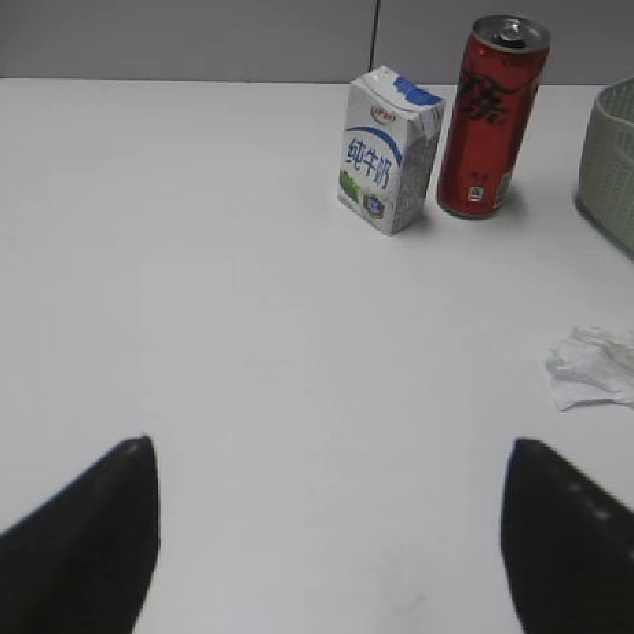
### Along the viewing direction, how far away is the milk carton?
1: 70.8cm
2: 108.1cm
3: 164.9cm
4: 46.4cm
4

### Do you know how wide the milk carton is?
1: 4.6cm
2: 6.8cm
2

